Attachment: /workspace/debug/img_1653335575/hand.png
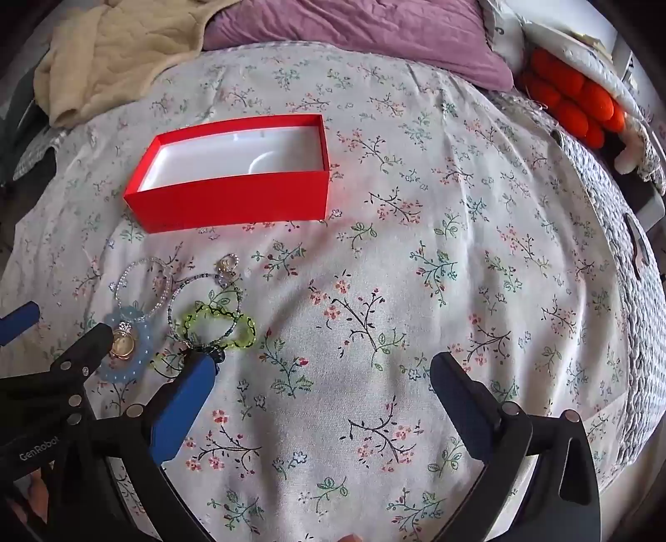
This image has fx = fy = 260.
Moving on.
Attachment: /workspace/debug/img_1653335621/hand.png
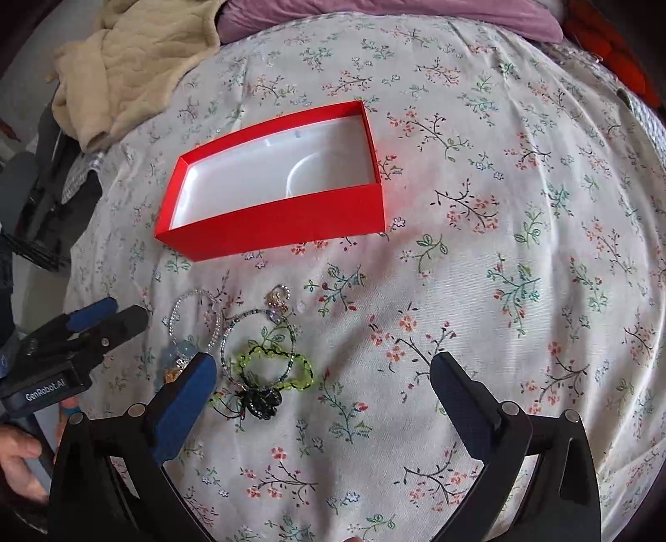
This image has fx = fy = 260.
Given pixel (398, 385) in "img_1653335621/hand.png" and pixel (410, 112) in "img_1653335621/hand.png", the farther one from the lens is pixel (410, 112) in "img_1653335621/hand.png".
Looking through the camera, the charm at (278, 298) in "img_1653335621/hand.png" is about 18.8 cm away.
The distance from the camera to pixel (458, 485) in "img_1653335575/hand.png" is 12.9 cm.
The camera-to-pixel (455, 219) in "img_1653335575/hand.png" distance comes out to 22.7 cm.
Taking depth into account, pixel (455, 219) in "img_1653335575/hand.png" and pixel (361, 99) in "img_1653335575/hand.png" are 22.9 cm apart.
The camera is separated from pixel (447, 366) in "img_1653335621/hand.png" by 9.0 cm.
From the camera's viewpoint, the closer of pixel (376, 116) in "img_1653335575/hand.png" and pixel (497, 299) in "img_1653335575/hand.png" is pixel (497, 299) in "img_1653335575/hand.png".
